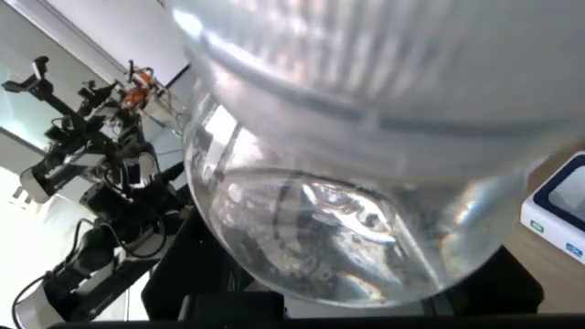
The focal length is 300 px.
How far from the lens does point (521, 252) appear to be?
0.450 meters

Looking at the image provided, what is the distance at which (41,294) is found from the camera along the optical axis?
1.875 feet

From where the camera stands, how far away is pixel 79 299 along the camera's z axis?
0.594 m

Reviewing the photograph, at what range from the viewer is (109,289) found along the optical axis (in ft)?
2.016

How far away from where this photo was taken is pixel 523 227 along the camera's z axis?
0.480 meters

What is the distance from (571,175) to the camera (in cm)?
43.8

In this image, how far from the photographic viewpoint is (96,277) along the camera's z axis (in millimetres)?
610

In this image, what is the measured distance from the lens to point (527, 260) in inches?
17.24
